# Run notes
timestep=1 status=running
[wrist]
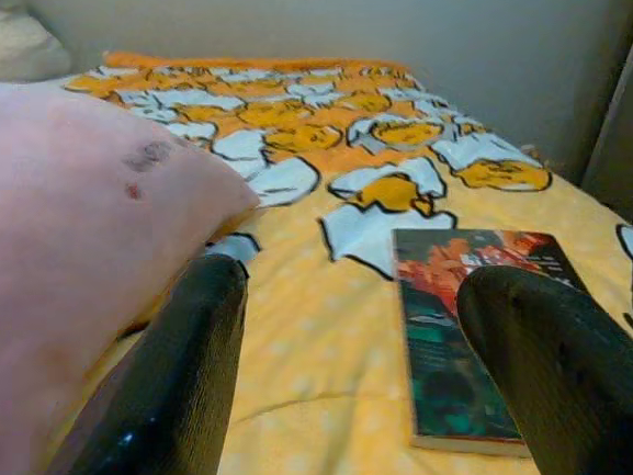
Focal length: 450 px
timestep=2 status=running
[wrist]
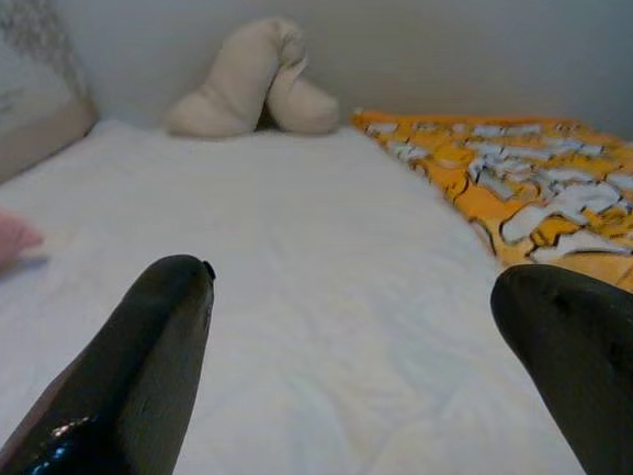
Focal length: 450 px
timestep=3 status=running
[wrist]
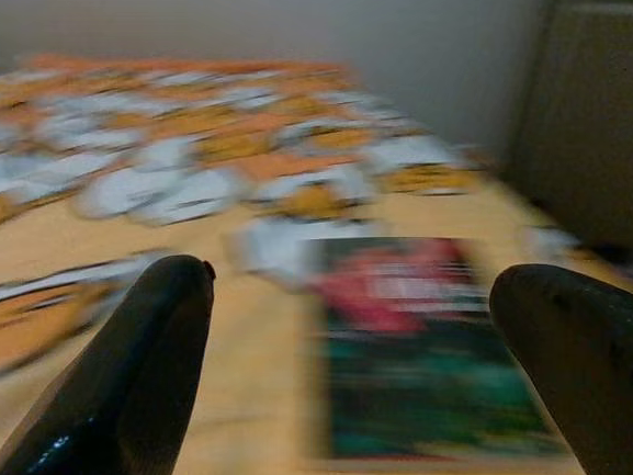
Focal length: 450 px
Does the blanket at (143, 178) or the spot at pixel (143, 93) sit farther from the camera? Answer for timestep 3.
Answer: The spot at pixel (143, 93).
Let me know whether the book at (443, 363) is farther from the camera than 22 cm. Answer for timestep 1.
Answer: Yes.
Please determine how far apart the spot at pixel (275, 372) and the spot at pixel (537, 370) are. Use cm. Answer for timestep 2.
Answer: 31.3 cm.
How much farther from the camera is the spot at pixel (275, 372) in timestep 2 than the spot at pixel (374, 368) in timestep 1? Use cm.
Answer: 10.6 cm.
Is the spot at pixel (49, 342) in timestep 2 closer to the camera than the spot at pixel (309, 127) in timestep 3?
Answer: Yes.
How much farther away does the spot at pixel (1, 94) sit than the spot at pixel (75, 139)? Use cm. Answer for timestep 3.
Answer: 20.0 cm.
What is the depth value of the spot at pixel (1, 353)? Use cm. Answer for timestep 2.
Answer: 38.5 cm.
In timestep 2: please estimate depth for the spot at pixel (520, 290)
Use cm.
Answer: 9.2 cm.
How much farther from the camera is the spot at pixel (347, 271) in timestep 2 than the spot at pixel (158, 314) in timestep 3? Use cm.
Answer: 46.8 cm.
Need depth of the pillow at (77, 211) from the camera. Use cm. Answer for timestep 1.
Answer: 21.8 cm.
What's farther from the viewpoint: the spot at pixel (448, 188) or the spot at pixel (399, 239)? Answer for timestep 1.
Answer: The spot at pixel (448, 188).
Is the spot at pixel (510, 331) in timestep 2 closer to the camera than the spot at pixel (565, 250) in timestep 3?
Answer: Yes.
